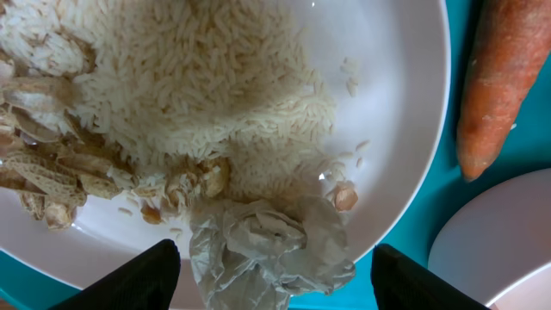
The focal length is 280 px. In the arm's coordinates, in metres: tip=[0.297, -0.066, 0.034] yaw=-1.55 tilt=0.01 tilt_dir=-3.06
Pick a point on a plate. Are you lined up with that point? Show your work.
Plate: at (405, 102)
Where the gripper would land: (273, 254)
Error right in the image ~ 0.046 m
Error up in the image ~ 0.046 m
Image right, in the arm's axes = (cos(yaw), sin(yaw)) = (cos(-1.55), sin(-1.55)) = (0.021, -1.000)
Image up, in the arm's axes = (-sin(yaw), cos(yaw)) = (1.000, 0.021)
Move = error right * image right + error up * image up = 0.046 * (0.021, -1.000) + 0.046 * (1.000, 0.021) = (0.047, -0.045) m
Target = tip + move = (0.297, -0.066) + (0.047, -0.045) = (0.344, -0.111) m
Length of the move = sqrt(0.047**2 + (-0.045)**2) = 0.065 m
Lined up (within 0.02 m)? 0.065 >= 0.02, so no
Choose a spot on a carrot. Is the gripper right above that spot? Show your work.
Carrot: at (498, 77)
Where the gripper would land: (273, 254)
Error right in the image ~ 0.071 m
Error up in the image ~ 0.057 m
Image right, in the arm's axes = (cos(yaw), sin(yaw)) = (cos(-1.55), sin(-1.55)) = (0.021, -1.000)
Image up, in the arm's axes = (-sin(yaw), cos(yaw)) = (1.000, 0.021)
Move = error right * image right + error up * image up = 0.071 * (0.021, -1.000) + 0.057 * (1.000, 0.021) = (0.058, -0.070) m
Target = tip + move = (0.297, -0.066) + (0.058, -0.070) = (0.355, -0.136) m
Length of the move = sqrt(0.058**2 + (-0.070)**2) = 0.091 m
Lined up (within 0.02 m)? 0.091 >= 0.02, so no
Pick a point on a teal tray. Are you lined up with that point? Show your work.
Teal tray: at (423, 225)
Where the gripper would land: (273, 254)
Error right in the image ~ 0.075 m
Error up in the image ~ -0.021 m (measured in the arm's xy plane; from this camera angle, the point appears above the landing spot)
Image right, in the arm's axes = (cos(yaw), sin(yaw)) = (cos(-1.55), sin(-1.55)) = (0.021, -1.000)
Image up, in the arm's axes = (-sin(yaw), cos(yaw)) = (1.000, 0.021)
Move = error right * image right + error up * image up = 0.075 * (0.021, -1.000) + (-0.021) * (1.000, 0.021) = (-0.019, -0.075) m
Target = tip + move = (0.297, -0.066) + (-0.019, -0.075) = (0.278, -0.141) m
Length of the move = sqrt((-0.019)**2 + (-0.075)**2) = 0.077 m
Lined up (within 0.02 m)? 0.077 >= 0.02, so no
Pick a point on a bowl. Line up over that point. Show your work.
Bowl: at (498, 250)
Where the gripper would land: (273, 254)
Error right in the image ~ 0.085 m
Error up in the image ~ -0.005 m
Image right, in the arm's axes = (cos(yaw), sin(yaw)) = (cos(-1.55), sin(-1.55)) = (0.021, -1.000)
Image up, in the arm's axes = (-sin(yaw), cos(yaw)) = (1.000, 0.021)
Move = error right * image right + error up * image up = 0.085 * (0.021, -1.000) + (-0.005) * (1.000, 0.021) = (-0.003, -0.085) m
Target = tip + move = (0.297, -0.066) + (-0.003, -0.085) = (0.294, -0.151) m
Length of the move = sqrt((-0.003)**2 + (-0.085)**2) = 0.085 m
Lined up already (within 0.02 m)? 0.085 >= 0.02, so no
